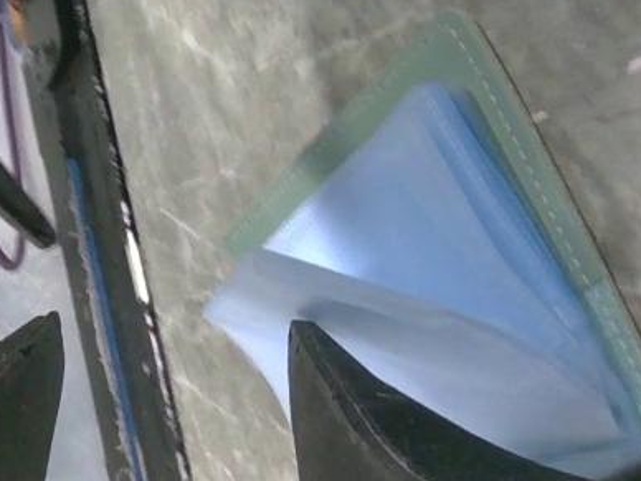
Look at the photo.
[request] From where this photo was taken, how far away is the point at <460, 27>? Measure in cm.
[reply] 14.8
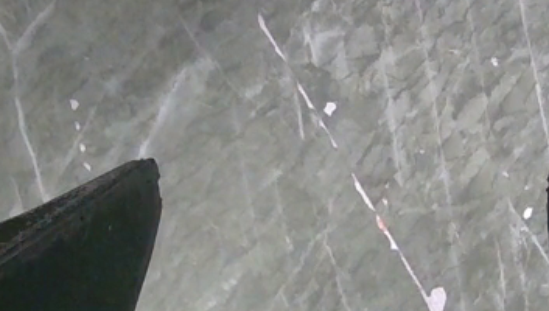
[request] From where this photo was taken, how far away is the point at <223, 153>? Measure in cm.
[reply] 35.2
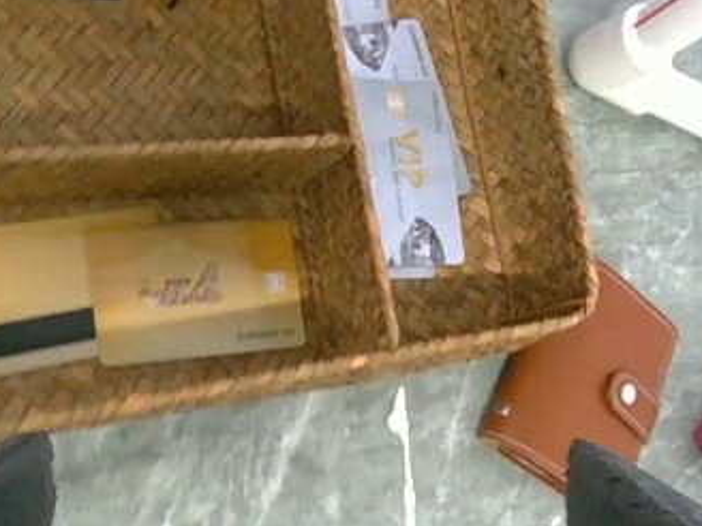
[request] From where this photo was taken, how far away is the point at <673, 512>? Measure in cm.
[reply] 10.6
